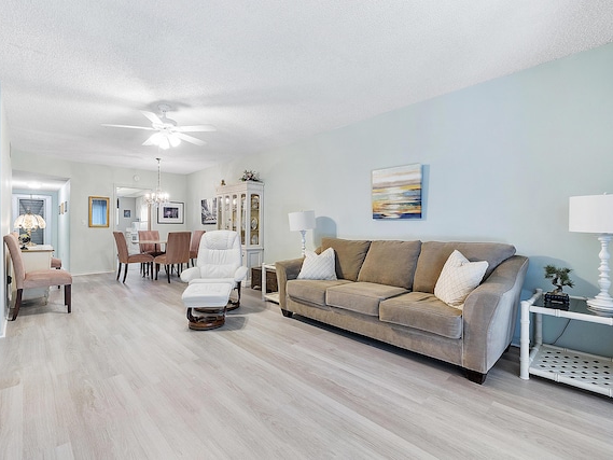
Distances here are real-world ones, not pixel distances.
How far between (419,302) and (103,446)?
87.4 inches

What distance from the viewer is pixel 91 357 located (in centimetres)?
242

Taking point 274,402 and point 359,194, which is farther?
point 359,194

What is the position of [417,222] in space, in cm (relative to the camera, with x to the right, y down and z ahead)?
(123, -8, 345)

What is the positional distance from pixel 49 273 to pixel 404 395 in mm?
4119

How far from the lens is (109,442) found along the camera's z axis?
1482 mm

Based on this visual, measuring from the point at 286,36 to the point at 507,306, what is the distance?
2522mm

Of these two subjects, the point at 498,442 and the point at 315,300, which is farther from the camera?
the point at 315,300

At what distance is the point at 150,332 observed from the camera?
3.00m

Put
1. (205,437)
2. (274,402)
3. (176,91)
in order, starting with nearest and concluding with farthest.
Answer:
(205,437) < (274,402) < (176,91)

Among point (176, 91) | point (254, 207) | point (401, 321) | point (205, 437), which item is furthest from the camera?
point (254, 207)

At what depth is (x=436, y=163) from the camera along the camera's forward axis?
129 inches

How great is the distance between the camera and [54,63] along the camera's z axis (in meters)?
2.45

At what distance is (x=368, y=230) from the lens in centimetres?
388

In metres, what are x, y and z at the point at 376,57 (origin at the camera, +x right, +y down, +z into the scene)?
(0.56, -1.38, 2.48)

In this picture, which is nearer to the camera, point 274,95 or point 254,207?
point 274,95

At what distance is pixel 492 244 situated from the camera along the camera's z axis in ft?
9.01

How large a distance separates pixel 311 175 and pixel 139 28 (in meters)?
2.87

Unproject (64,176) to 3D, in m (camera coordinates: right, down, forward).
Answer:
(-4.95, -1.10, 6.07)

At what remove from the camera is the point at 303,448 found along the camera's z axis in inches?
58.5

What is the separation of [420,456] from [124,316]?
338cm

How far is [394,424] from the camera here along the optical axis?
1682 mm

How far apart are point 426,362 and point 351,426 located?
42.2 inches
